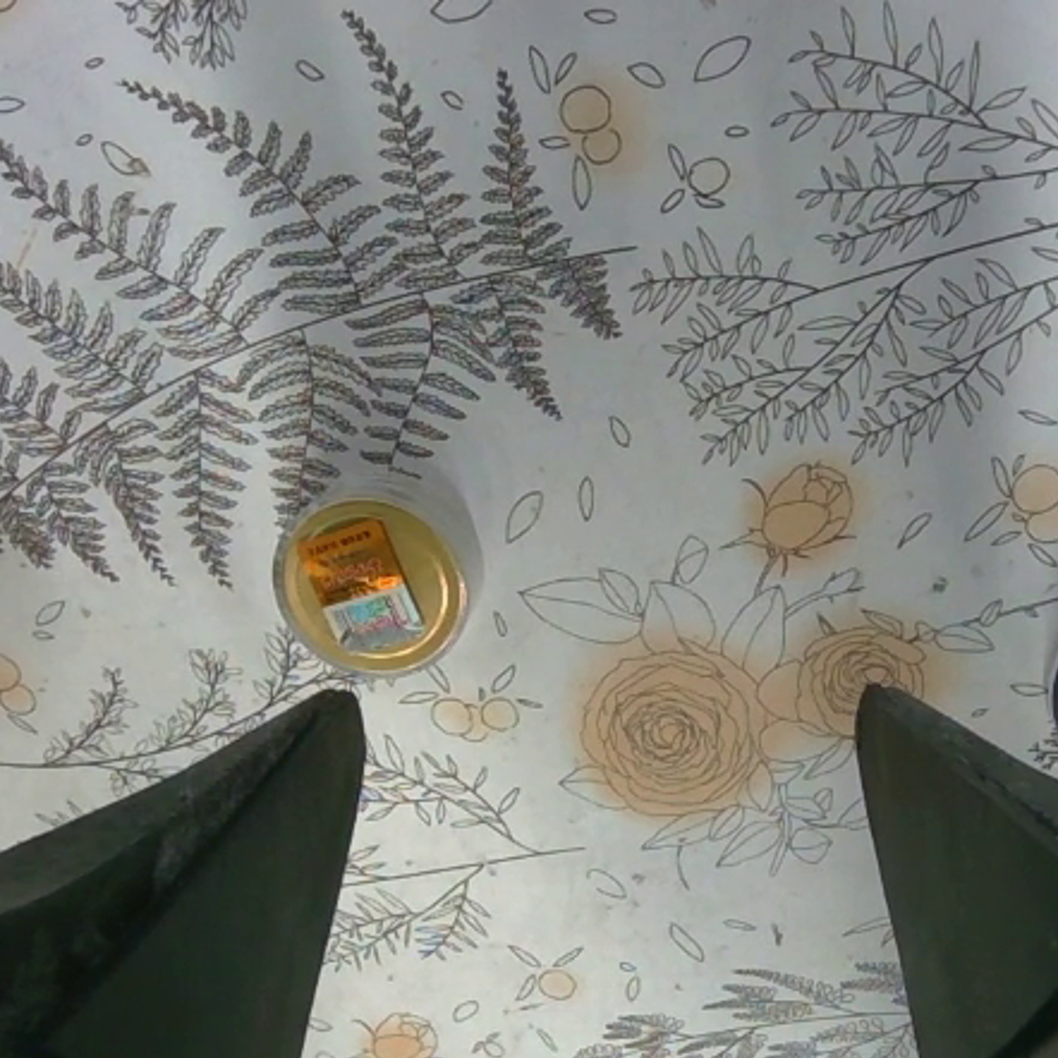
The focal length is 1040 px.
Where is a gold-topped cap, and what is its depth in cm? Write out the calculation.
Position in the image: (429, 568)
Edges: (278, 586), (463, 586)
Span in pixels = 463 − 278 = 185 px
True span ≈ 3.7 cm
Depth = focal length × true span ÷ span in pixels = 1040 × 3.7 ÷ 185 = 20.8 cm
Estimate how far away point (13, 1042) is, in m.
0.065
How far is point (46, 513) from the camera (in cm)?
21.8
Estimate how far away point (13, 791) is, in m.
0.246
